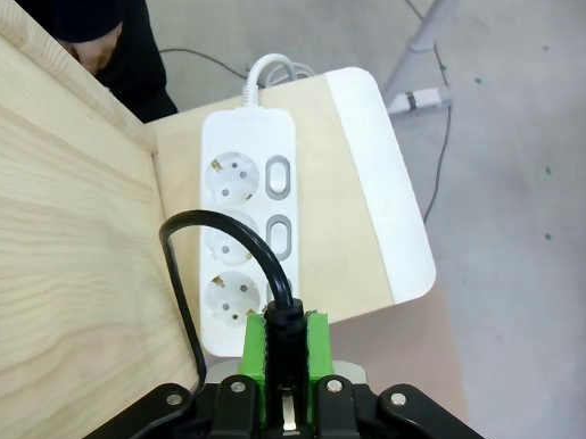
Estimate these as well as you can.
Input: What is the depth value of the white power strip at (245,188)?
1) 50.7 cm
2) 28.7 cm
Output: 2) 28.7 cm
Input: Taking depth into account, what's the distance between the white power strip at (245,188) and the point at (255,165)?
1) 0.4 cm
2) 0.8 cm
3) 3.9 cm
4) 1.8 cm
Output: 4) 1.8 cm
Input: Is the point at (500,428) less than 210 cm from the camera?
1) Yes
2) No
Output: 1) Yes
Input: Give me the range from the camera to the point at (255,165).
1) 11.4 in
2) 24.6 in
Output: 1) 11.4 in
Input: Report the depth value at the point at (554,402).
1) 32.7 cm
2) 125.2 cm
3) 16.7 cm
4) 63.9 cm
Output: 2) 125.2 cm
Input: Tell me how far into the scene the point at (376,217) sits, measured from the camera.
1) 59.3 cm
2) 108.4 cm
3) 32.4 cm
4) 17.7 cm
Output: 3) 32.4 cm
